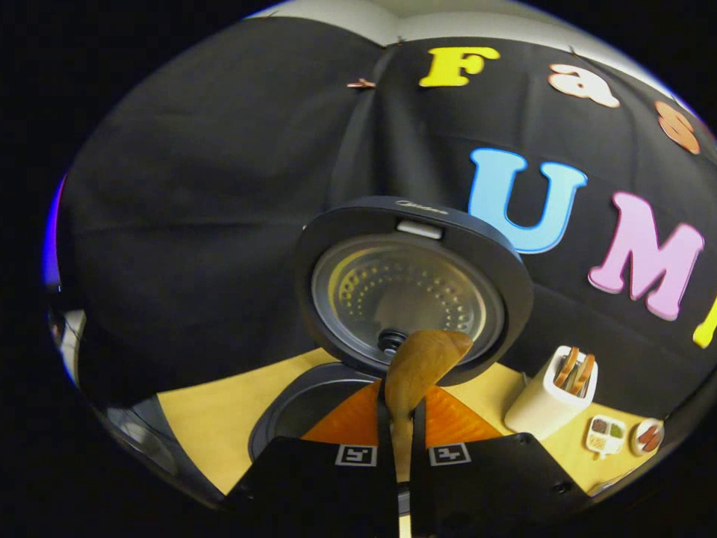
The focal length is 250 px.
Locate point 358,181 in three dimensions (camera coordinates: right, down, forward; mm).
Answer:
(-7, -309, 699)

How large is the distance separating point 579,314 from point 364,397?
686mm

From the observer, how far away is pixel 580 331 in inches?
17.01

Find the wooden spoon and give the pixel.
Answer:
(418, 366)

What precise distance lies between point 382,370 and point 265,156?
2.802ft

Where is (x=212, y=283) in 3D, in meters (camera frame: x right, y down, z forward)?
(-0.676, 0.068, 0.944)

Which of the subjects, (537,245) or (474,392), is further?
(537,245)

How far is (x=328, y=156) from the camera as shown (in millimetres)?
691

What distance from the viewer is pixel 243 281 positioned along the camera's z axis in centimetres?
90.0

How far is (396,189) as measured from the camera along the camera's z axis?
0.65 metres

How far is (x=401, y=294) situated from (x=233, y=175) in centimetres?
89.3

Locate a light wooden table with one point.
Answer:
[218,418]

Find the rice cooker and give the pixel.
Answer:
(308, 407)

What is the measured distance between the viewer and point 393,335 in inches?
9.91

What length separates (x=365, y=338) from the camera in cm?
27.1

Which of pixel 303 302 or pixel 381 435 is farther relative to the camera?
pixel 303 302

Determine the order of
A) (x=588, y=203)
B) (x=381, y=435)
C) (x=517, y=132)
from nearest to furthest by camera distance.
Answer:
(x=381, y=435) < (x=588, y=203) < (x=517, y=132)

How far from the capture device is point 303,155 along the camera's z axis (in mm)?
708

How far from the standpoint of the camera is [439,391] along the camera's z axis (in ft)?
0.35

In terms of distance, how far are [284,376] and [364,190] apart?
24.37 inches
